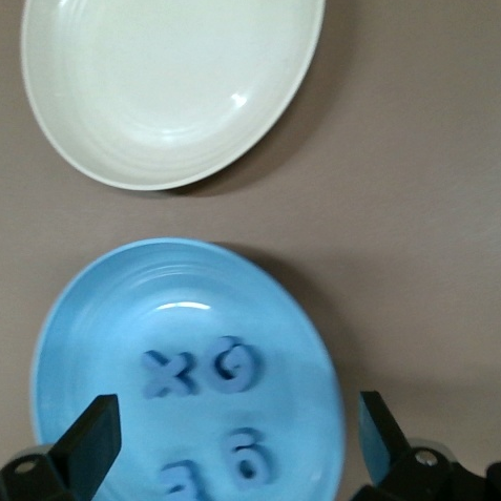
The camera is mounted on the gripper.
1. How far is the blue plate @ (172,325) displaced sideways from the gripper fingers in cm? Roughly is fine.
Just about 5 cm to the left.
2. How much does the wrist need to advance for the fingertips to be even with the blue plate @ (172,325) in cm? Roughly is fine.
Still 9 cm.
